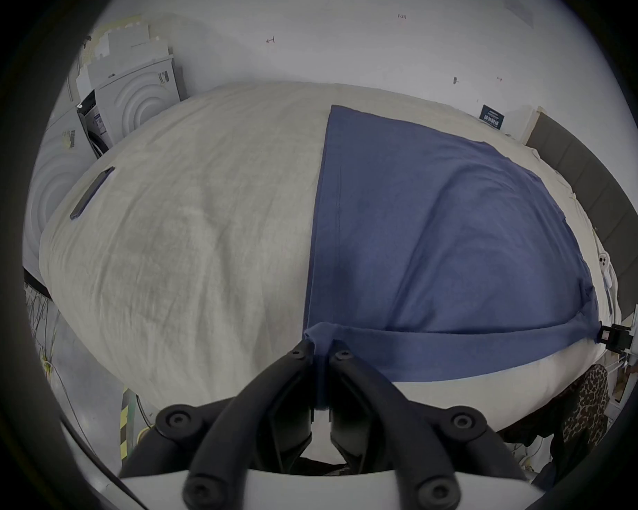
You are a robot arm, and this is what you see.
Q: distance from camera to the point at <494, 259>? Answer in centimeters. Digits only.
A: 16.5
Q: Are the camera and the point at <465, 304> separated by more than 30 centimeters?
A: No.
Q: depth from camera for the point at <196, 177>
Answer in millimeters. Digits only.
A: 216
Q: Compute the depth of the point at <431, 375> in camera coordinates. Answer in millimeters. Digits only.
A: 115
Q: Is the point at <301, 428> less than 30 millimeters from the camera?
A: No.
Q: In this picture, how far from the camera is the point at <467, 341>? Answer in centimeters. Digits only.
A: 12.2
